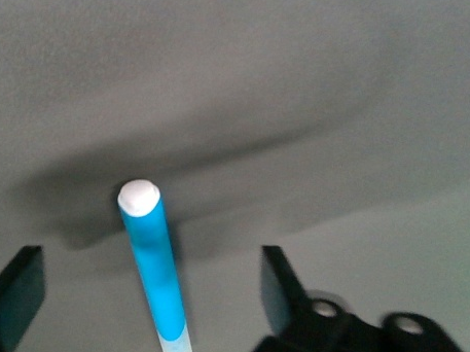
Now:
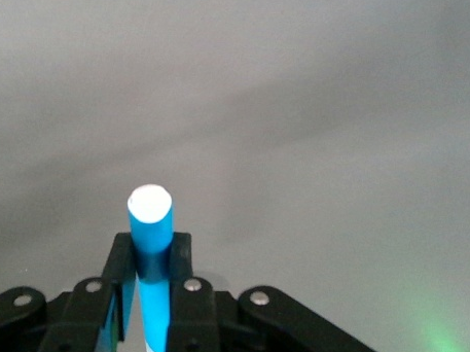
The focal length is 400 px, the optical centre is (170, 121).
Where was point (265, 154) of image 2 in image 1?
[446, 152]
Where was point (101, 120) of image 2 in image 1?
[149, 96]
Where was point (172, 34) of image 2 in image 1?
out of view
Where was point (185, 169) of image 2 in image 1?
[298, 179]
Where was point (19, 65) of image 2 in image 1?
out of view
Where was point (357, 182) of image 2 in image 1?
out of view
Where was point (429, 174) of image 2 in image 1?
out of view
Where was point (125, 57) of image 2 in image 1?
out of view
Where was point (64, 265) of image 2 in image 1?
[79, 317]
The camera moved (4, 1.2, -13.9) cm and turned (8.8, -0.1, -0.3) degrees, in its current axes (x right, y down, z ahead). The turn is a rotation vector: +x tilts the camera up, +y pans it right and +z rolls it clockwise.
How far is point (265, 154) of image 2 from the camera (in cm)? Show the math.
In image 1: (446, 152)
Lens distortion: small
With the camera's turn undone = (446, 152) rotated by (-8.8, 0.1, 0.3) degrees = (453, 217)
Disparity in x = 453 − 265 = 188 px
Pixels from centre = 453 − 170 = 283 px
Depth = (focal length × move right − pixels from centre × move ahead) ÷ disparity = (400 × 4 − 283 × (-13.9)) ÷ 188 = (1600 − (-3933.7)) ÷ 188 = 5533.7 ÷ 188 = 29.4 cm
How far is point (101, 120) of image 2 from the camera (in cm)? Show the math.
In image 1: (149, 96)
Lens distortion: small
With the camera's turn undone = (149, 96) rotated by (-8.8, 0.1, 0.3) degrees = (150, 157)
Disparity in x = 150 − 101 = 49 px
Pixels from centre = 150 − 170 = -20 px
Depth = (focal length × move right − pixels from centre × move ahead) ÷ disparity = (400 × 4 − (-20) × (-13.9)) ÷ 49 = (1600 − 278) ÷ 49 = 1322 ÷ 49 = 27.0 cm
